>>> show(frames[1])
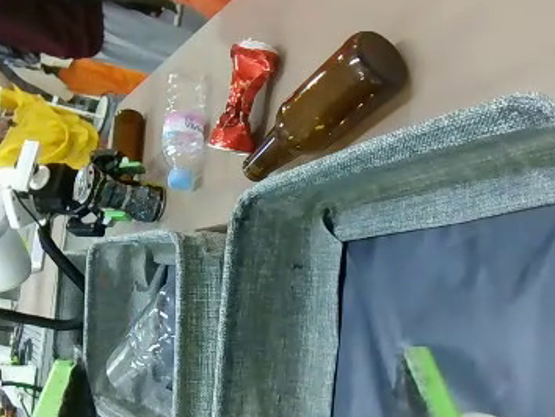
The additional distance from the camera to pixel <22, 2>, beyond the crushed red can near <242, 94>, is 130 centimeters.
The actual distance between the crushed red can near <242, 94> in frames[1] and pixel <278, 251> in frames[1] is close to 21 centimeters.
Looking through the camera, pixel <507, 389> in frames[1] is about 29 centimeters away.
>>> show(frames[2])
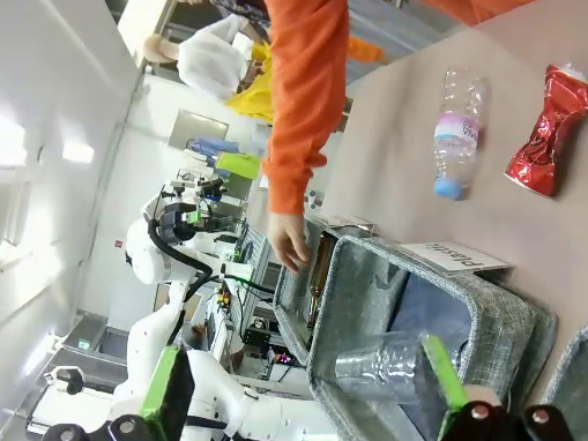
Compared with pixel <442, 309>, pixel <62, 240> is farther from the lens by 369 centimeters.
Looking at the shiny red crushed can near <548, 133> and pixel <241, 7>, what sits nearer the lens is the shiny red crushed can near <548, 133>.
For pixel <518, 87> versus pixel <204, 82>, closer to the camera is pixel <518, 87>.
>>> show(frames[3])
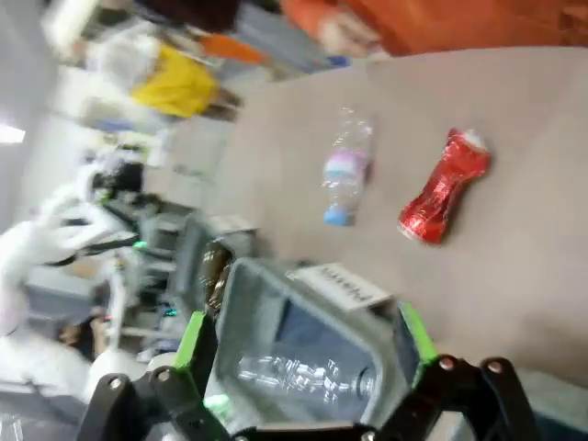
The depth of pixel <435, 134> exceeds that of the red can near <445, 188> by 7 centimeters.
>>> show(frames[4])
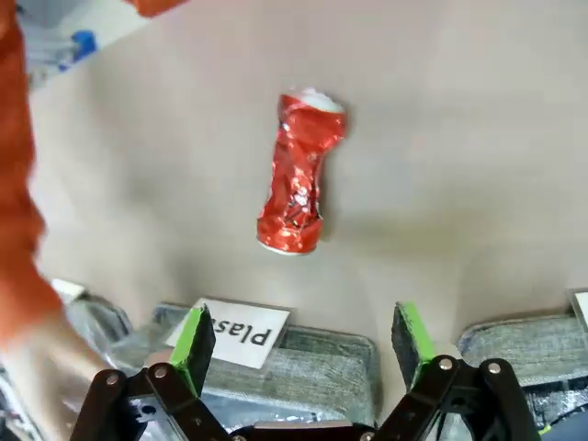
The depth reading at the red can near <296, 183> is 25 centimeters.
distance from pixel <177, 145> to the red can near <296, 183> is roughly 16 centimeters
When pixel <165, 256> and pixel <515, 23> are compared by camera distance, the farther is pixel <165, 256>.
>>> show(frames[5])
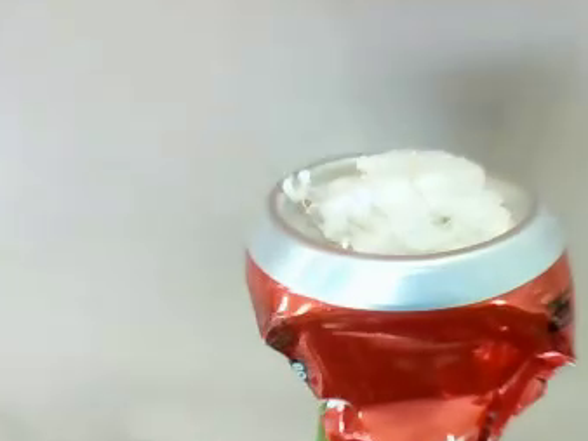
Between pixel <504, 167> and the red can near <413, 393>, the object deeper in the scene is pixel <504, 167>.
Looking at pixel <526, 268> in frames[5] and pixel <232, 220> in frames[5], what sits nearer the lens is pixel <526, 268> in frames[5].
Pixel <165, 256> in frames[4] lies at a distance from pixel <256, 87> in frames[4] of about 22 centimeters.
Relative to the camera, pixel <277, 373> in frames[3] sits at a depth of 50 centimeters.
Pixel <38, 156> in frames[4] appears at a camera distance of 47 centimeters.
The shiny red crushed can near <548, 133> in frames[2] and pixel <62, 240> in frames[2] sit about 474 centimeters from each other.
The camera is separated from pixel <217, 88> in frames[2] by 223 centimeters.
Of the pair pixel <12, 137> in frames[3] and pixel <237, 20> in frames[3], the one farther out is pixel <12, 137> in frames[3].
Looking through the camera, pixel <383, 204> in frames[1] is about 41 centimeters away.
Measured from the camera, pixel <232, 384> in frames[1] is 42 centimeters away.
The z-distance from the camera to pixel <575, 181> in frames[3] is 23 centimeters.
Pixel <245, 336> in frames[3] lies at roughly 53 centimeters from the camera.
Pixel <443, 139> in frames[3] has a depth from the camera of 37 centimeters.
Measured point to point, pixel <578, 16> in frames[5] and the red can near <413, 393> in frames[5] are 17 centimeters apart.
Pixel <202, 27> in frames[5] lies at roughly 25 centimeters from the camera.
